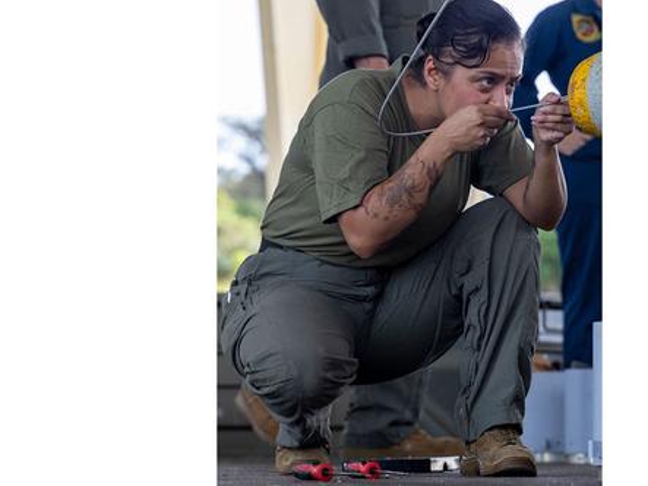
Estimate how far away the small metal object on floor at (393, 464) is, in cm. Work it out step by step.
Opposite edges: (342, 466), (459, 464)
Actual size: about 22.3 cm
Size in pixels = sqrt((459 - 342)^2 + (466 - 464)^2) = 117 px
Focal length: about 3440 px
Distance from the camera = focal length * actual size / size in pixels = 3440 * 22.3 / 117 = 655.7 cm
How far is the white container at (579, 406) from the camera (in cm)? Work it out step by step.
Opposite edges: (578, 368), (578, 454)
Actual size: about 18.4 cm
Size in pixels = 454 - 368 = 86 px
Distance from the camera = focal length * actual size / size in pixels = 3440 * 18.4 / 86 = 736.0 cm
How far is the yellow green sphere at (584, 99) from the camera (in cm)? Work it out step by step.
Opposite edges: (596, 53), (596, 137)
Actual size: about 14.3 cm
Size in pixels = 137 - 53 = 84 px
Distance from the camera = focal length * actual size / size in pixels = 3440 * 14.3 / 84 = 585.6 cm
